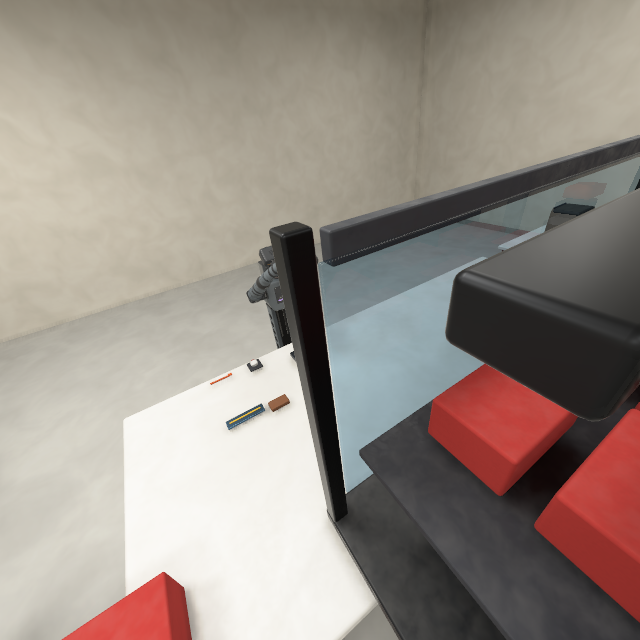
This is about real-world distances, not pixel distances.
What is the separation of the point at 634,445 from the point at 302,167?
537.6 cm

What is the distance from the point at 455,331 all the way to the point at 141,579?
1302mm

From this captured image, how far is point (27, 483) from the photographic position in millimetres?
2096

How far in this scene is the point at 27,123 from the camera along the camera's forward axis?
10.382 feet

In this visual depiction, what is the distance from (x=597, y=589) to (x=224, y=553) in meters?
0.976

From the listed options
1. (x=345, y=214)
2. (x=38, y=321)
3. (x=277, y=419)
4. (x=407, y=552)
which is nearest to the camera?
(x=407, y=552)

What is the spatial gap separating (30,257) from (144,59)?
2837mm

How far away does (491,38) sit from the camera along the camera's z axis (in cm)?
432.1

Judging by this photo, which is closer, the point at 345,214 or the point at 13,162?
the point at 13,162

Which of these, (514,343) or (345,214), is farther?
(345,214)

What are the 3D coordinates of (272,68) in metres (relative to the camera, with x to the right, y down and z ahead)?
(-0.689, -3.647, 4.125)

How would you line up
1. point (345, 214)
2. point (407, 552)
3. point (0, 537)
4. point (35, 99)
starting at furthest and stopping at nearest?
point (345, 214) → point (35, 99) → point (0, 537) → point (407, 552)

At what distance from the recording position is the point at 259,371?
5.489 ft

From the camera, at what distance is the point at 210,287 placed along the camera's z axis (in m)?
4.590

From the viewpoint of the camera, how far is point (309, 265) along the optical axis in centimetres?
45.2

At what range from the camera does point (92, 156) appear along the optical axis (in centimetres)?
354.5

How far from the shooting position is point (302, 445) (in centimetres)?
124.9

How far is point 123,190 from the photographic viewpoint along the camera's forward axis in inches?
151.21

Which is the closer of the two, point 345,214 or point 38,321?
point 38,321

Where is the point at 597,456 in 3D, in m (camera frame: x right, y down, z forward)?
(0.497, 0.244, 0.509)

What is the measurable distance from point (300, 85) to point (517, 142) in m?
3.542

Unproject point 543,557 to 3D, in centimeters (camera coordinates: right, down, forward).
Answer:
(41.0, 43.5, 52.2)

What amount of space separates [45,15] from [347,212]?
4.564m
